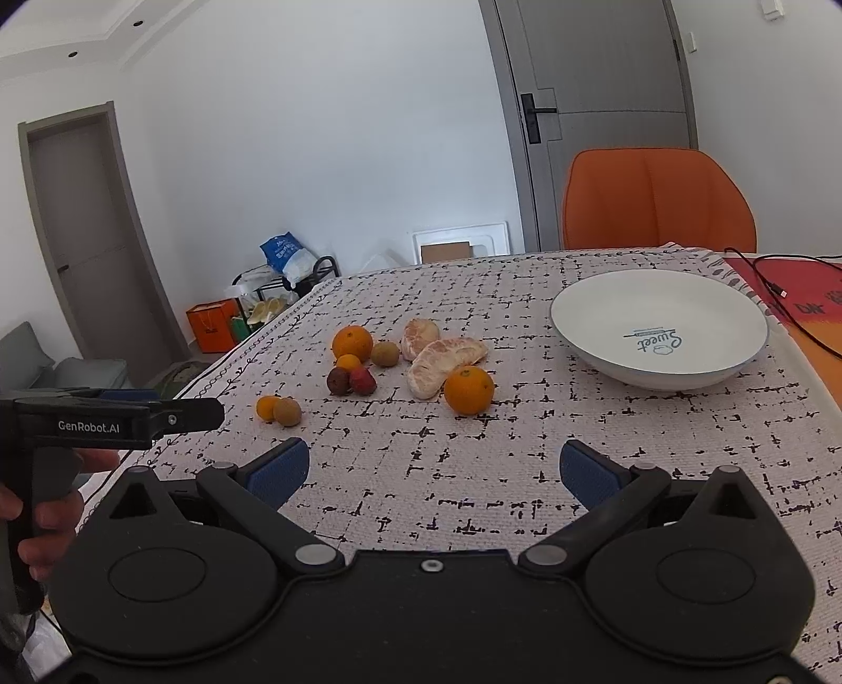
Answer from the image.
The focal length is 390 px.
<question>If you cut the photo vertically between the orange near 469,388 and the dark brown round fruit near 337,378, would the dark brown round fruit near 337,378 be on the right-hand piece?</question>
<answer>No</answer>
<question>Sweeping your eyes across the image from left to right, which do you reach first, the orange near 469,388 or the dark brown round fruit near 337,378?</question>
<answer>The dark brown round fruit</answer>
